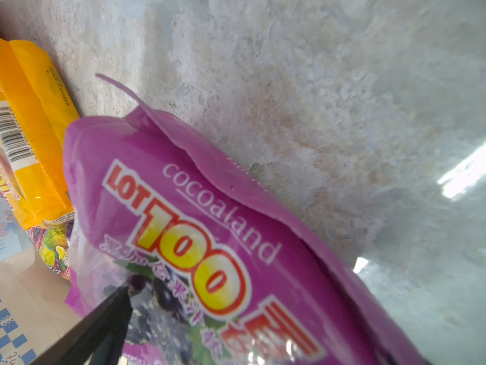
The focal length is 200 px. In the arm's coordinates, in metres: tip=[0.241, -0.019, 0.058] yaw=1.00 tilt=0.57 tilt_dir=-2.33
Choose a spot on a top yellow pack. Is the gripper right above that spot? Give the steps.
Top yellow pack: pixel (12, 108)
Spot straight below the gripper: (264, 242)
Error right in the picture ≈ -0.182 m
Error up in the picture ≈ 0.076 m
Picture right, in the arm's axes = (cos(yaw), sin(yaw)) = (cos(1.00), sin(1.00)) = (0.540, 0.841)
Picture up, in the arm's axes = (-sin(yaw), cos(yaw)) = (-0.841, 0.540)
Move = error right × picture right + error up × picture up = -0.182 × (0.540, 0.841) + 0.076 × (-0.841, 0.540) = (-0.162, -0.112) m
Goal = tip + move = (0.241, -0.019) + (-0.162, -0.112) = (0.079, -0.131) m
Length of the move = √((-0.162)² + (-0.112)²) = 0.197 m
Lined up (within 0.02 m)? 0.197 ≥ 0.02, so no
